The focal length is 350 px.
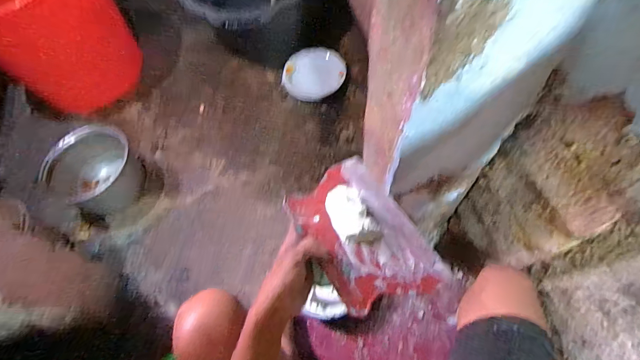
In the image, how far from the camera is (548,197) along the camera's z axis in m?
0.513

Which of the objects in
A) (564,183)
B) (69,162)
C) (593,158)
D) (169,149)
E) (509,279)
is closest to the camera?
(593,158)

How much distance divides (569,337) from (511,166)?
35.1 centimetres

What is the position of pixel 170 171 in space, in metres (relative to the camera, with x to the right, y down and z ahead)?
(-0.486, -0.028, 1.138)

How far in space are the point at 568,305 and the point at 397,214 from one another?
0.391 metres

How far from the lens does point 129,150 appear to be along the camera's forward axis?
1023mm

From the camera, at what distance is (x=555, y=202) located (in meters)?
0.505

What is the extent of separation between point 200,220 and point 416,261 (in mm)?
747

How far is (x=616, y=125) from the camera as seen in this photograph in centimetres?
37.8

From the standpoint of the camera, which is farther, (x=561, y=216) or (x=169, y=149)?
(x=169, y=149)

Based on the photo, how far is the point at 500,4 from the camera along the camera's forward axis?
11.84 inches

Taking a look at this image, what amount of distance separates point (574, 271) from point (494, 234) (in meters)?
0.148

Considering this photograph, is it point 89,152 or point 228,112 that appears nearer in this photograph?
point 89,152

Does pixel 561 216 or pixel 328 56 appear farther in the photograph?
pixel 328 56

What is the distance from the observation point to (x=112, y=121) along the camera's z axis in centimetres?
99.3

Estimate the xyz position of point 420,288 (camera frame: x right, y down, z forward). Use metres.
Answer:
(0.122, 0.133, 0.436)

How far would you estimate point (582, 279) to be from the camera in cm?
57.4

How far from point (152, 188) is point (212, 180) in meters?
0.185

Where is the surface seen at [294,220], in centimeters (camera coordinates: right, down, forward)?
(-3.4, 5.3, 46.3)

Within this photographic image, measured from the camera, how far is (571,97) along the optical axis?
419 millimetres

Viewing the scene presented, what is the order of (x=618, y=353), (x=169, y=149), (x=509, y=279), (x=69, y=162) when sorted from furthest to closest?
(x=169, y=149) > (x=69, y=162) > (x=509, y=279) > (x=618, y=353)

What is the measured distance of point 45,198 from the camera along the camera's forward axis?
0.805m

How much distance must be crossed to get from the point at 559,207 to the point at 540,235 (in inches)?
3.30
